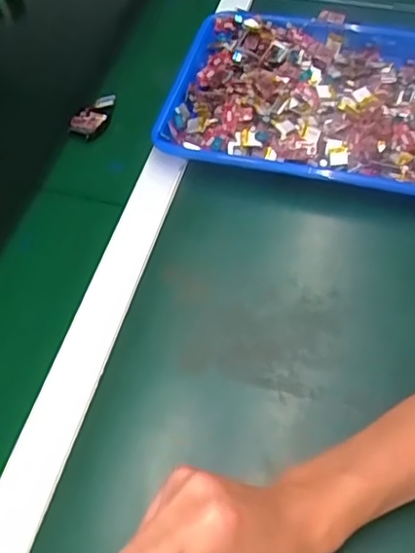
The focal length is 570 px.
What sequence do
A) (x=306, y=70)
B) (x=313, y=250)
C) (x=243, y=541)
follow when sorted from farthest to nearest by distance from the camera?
(x=306, y=70), (x=313, y=250), (x=243, y=541)

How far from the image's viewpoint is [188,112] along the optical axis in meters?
0.593

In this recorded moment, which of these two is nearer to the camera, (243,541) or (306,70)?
(243,541)

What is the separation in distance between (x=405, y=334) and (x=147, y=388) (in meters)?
0.211

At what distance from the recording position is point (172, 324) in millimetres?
475

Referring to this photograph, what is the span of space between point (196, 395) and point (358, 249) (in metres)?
0.198

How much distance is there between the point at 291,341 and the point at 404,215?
0.544 ft

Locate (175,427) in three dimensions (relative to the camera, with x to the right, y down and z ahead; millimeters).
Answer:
(-23, 113, 434)

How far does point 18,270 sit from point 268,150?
0.284 metres

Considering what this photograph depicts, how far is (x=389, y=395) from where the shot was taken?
1.421ft

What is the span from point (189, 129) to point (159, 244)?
5.58 inches

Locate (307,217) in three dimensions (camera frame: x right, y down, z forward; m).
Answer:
(0.096, -0.057, 0.542)

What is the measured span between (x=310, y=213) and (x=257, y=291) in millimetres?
107

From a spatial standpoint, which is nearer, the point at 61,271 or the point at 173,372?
the point at 173,372

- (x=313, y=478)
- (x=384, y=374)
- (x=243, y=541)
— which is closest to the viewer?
(x=243, y=541)

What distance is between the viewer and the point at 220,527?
0.302 m

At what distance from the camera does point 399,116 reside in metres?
0.559

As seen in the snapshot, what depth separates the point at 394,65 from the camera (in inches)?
24.51

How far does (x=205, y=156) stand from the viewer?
54.9 cm

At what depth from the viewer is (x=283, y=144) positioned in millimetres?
545

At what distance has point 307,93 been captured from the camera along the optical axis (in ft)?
1.950

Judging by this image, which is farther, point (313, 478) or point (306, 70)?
point (306, 70)

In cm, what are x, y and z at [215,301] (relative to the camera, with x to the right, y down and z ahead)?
(0.7, 2.1, 49.1)
